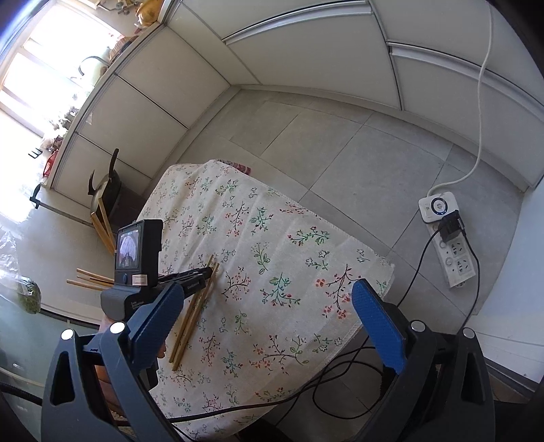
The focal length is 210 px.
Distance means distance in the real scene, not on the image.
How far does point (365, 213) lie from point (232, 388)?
0.48 m

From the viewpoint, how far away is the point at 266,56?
0.62 meters

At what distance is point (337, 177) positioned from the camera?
57.9 centimetres

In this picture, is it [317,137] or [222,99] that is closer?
[317,137]

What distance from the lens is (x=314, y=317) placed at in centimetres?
21.7

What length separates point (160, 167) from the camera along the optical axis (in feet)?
3.98

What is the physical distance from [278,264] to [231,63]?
1065 mm

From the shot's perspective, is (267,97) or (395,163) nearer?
(395,163)

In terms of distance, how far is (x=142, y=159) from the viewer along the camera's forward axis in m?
1.10

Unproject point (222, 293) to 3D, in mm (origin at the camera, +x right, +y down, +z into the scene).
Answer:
(-72, 105, 307)

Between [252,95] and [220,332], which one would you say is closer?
[220,332]

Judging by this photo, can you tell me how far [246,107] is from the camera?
3.456ft

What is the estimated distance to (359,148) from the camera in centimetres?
56.7

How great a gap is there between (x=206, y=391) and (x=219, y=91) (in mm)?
1459

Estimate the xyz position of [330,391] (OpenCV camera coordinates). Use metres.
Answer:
(0.149, 0.403, 0.372)

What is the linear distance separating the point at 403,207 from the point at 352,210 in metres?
0.14

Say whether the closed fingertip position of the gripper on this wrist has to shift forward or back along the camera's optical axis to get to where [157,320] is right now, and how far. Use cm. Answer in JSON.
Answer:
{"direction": "back", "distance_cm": 5.0}

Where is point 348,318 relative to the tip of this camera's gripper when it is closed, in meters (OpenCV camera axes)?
(0.084, 0.063, 0.067)

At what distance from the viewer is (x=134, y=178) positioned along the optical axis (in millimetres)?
1129

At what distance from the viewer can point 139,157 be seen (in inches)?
42.54

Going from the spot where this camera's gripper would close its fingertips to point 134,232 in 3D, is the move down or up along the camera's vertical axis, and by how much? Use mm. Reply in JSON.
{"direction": "up", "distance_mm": 28}

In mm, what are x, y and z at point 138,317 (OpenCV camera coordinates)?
(-59, 42, 75)

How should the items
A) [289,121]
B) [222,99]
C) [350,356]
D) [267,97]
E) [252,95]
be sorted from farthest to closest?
[222,99]
[252,95]
[267,97]
[289,121]
[350,356]

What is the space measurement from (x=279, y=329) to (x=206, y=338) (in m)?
0.14

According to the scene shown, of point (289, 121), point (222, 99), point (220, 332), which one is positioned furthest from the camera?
point (222, 99)

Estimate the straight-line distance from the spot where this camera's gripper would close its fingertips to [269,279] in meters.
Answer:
0.14

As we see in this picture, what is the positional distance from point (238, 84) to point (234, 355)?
1353 mm
